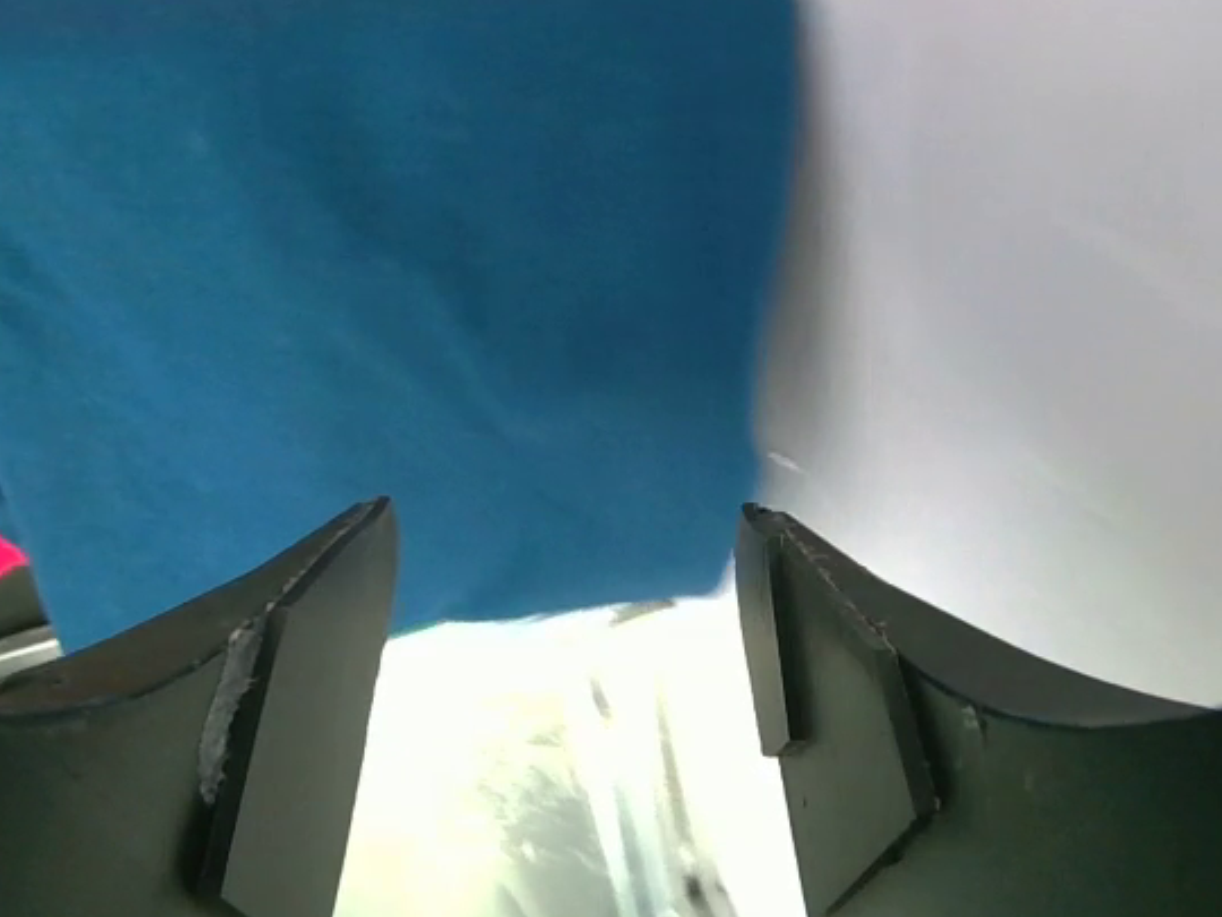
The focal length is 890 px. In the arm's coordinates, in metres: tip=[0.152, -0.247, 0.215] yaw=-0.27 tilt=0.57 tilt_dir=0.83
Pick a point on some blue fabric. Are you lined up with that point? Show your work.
Blue fabric: pixel (247, 245)
Where the gripper would land: (489, 389)
Error right in the picture ≈ -0.051 m
Error up in the picture ≈ 0.038 m
Picture right, in the arm's axes = (cos(yaw), sin(yaw)) = (cos(-0.27), sin(-0.27)) = (0.964, -0.267)
Picture up, in the arm's axes = (-sin(yaw), cos(yaw)) = (0.267, 0.964)
Move = error right × picture right + error up × picture up = -0.051 × (0.964, -0.267) + 0.038 × (0.267, 0.964) = (-0.039, 0.050) m
New position = tip + move = (0.152, -0.247) + (-0.039, 0.050) = (0.113, -0.197) m
Distance to move = √((-0.039)² + 0.050²) = 0.063 m
Lined up (within 0.02 m)? 0.063 ≥ 0.02, so no
